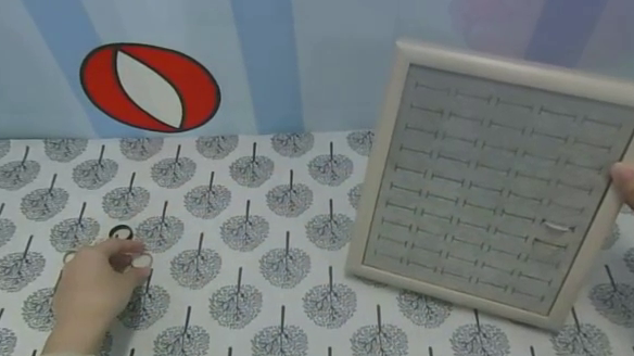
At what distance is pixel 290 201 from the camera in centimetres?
59.7

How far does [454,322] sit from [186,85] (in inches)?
14.60

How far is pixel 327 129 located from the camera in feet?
2.178

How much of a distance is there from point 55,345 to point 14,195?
270mm

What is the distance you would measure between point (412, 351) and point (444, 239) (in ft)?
0.368

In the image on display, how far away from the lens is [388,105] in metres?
0.448

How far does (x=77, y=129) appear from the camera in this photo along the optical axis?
0.654 m

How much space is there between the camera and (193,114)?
24.55 inches

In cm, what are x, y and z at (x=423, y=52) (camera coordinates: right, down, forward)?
(7.9, -10.2, 41.8)

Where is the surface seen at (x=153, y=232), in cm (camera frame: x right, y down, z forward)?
(-16.7, 6.2, 57.5)

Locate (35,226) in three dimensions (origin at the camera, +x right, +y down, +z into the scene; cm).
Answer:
(-29.1, 5.6, 58.3)

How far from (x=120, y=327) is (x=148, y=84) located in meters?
0.269

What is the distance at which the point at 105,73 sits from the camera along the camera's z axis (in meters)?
0.578

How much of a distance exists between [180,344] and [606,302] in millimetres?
388

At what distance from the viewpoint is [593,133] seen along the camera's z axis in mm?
406

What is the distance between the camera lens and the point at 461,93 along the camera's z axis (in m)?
0.425

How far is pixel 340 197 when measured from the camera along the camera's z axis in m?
0.596
